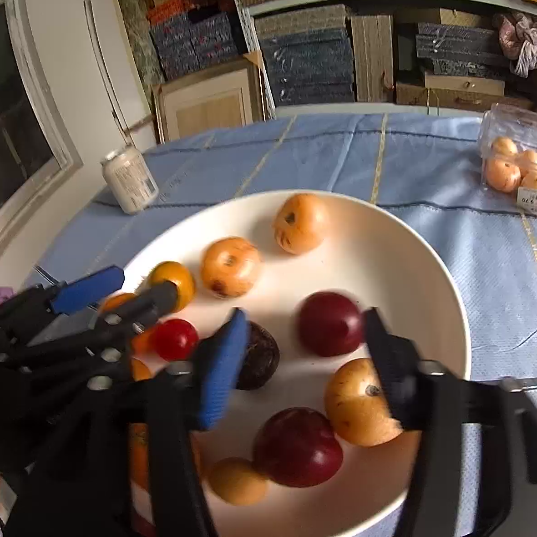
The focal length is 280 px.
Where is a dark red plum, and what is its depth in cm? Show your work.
Position in the image: (329, 322)
Edges: (326, 290), (330, 357)
Size in the image = sqrt((330 - 326)**2 + (357 - 290)**2) = 67 px
Physical size ~ 3.5 cm
Depth = focal length * physical size / size in the image = 280 * 3.5 / 67 = 14.6 cm
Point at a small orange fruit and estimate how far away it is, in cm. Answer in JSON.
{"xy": [235, 480], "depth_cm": 9.1}
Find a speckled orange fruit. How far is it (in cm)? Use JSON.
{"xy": [356, 403], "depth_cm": 10.5}
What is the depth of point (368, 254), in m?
0.199
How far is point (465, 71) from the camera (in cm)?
80.0
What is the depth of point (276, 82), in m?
1.118
